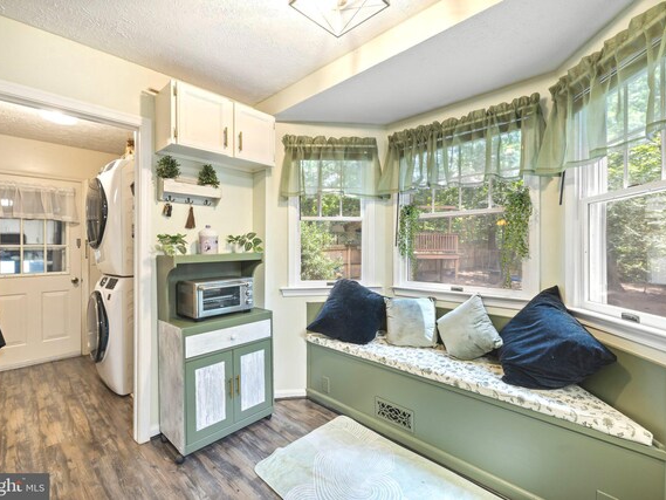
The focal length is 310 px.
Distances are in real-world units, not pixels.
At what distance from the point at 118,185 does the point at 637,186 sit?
3.60 m

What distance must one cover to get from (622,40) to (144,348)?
124 inches

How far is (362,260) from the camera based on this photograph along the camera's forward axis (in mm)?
2783

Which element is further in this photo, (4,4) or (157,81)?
(157,81)

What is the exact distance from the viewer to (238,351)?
2.18 m

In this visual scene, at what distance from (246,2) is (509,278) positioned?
229 centimetres

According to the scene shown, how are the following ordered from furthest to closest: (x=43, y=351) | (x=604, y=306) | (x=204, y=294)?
(x=43, y=351) > (x=204, y=294) > (x=604, y=306)

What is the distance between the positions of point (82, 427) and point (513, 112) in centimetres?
373

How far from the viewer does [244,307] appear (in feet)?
7.60

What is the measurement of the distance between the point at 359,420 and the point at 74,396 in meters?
2.53

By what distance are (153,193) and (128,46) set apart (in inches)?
35.0

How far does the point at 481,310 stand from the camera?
2073 millimetres

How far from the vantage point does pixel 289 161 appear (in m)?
2.63

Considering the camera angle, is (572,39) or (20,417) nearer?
(572,39)

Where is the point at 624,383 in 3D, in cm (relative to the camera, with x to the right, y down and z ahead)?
(139, 63, 142)

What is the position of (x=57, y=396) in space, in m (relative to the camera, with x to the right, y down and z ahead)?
(-2.40, 1.28, 2.79)

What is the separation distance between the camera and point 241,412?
2.19m

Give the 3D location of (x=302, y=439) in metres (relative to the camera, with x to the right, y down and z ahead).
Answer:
(-0.20, 1.29, 2.10)

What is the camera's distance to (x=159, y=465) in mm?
1914

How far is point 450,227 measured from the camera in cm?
245

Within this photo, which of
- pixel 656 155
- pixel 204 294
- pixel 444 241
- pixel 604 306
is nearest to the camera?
pixel 656 155

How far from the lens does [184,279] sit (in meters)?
2.32

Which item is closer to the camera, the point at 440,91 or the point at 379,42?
the point at 379,42
